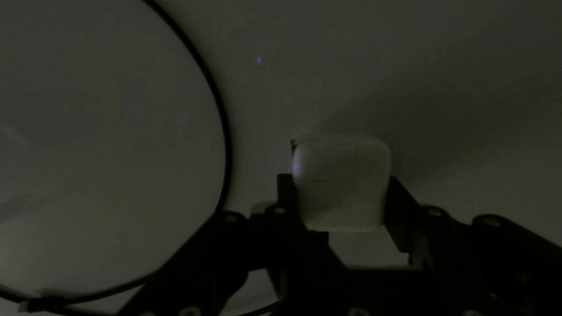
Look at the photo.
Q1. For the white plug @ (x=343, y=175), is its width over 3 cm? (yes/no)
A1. yes

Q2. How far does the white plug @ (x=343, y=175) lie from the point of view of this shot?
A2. Maybe 14.9 cm.

